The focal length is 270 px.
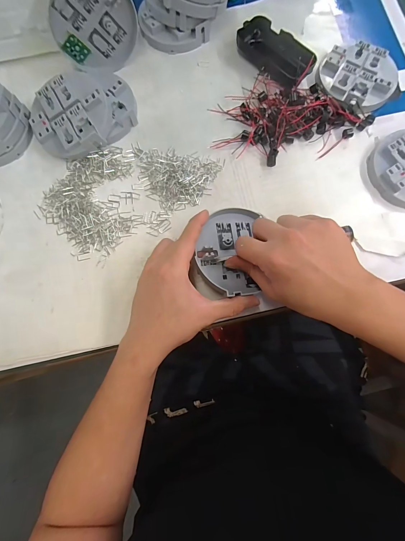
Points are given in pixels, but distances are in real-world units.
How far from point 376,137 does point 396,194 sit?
8.9cm

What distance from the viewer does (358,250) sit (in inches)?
13.19

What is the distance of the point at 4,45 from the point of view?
1.202ft

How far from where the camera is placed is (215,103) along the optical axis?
37.5 cm

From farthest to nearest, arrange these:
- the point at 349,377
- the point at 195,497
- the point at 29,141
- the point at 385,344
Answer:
the point at 349,377 → the point at 29,141 → the point at 195,497 → the point at 385,344

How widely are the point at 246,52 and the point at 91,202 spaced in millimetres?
299

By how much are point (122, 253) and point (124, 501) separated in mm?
278

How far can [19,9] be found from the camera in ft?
1.08

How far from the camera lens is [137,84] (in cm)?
38.2

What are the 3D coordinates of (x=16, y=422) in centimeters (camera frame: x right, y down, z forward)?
(-67.9, 55.2, 99.0)

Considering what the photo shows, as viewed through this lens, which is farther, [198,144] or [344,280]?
[198,144]

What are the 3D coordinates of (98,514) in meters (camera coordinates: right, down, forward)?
(-0.106, 0.248, 0.277)

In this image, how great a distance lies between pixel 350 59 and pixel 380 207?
205mm

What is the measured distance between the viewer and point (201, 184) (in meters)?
0.35

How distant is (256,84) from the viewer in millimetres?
369

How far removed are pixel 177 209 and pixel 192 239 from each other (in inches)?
3.17

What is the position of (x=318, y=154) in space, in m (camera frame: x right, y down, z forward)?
(0.155, -0.154, 0.362)

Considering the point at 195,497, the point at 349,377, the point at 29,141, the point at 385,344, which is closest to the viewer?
the point at 385,344

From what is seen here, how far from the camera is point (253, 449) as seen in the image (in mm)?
354

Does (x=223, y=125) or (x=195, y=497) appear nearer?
(x=195, y=497)

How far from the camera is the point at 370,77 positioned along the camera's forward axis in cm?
35.7

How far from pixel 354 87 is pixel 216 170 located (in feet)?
0.70

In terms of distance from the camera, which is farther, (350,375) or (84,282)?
(350,375)
